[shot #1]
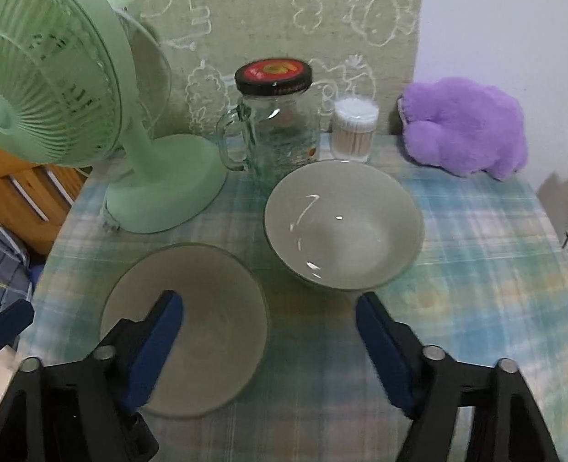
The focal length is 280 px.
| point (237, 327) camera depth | 0.182m |
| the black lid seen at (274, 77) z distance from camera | 0.213m |
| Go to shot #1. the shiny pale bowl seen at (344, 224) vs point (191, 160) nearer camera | The shiny pale bowl seen at (344, 224) |
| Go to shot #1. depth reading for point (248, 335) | 0.170m |
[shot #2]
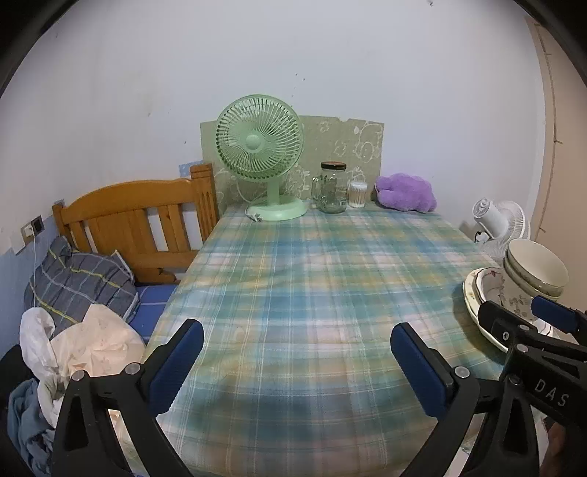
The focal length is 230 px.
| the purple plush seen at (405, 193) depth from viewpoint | 0.636m |
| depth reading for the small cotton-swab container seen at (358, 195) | 0.646m |
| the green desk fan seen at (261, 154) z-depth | 0.454m |
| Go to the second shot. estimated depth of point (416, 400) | 0.179m |
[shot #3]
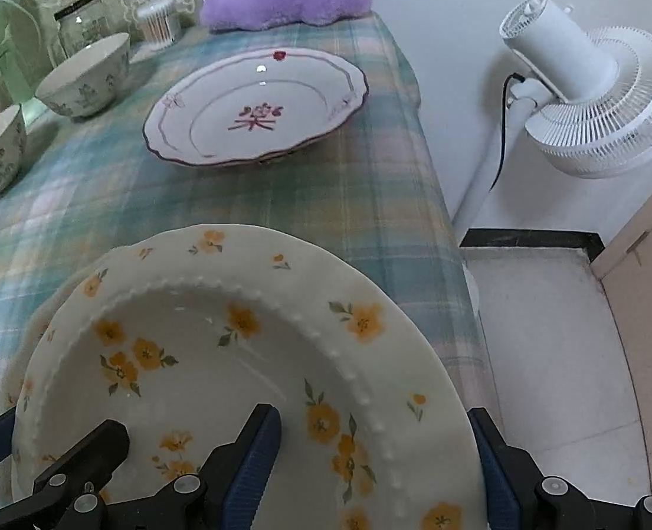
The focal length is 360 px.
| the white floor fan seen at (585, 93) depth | 0.360m |
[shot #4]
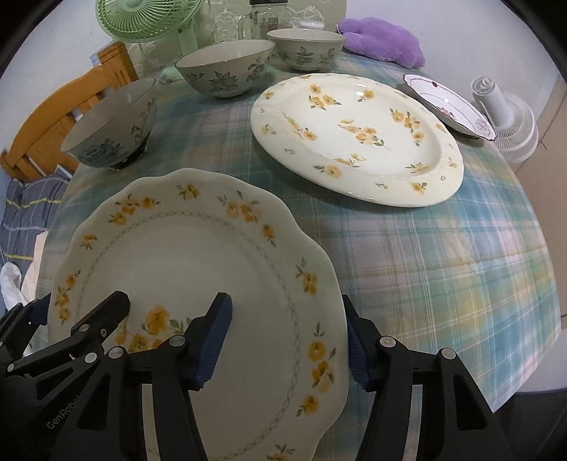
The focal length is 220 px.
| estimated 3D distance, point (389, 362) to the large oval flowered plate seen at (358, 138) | 0.190m |
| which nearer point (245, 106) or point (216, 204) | Point (216, 204) |
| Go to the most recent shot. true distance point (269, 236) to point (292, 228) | 0.015m |
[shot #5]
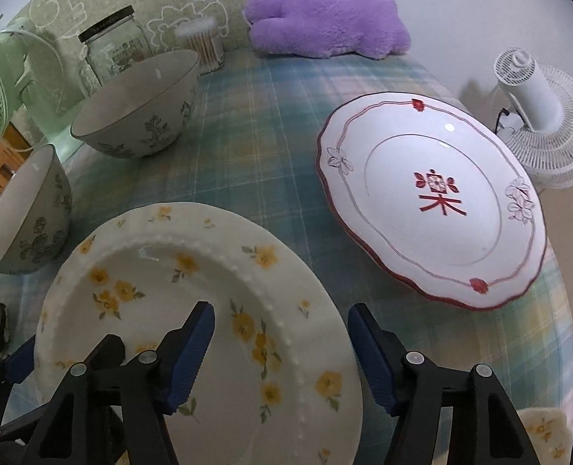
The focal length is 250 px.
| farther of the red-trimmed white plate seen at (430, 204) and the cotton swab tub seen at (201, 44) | The cotton swab tub |
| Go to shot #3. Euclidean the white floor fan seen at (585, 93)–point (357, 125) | 0.352m |
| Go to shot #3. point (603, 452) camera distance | 0.696m |
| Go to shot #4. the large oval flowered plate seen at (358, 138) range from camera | 0.183m |
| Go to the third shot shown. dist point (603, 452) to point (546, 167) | 0.809m |
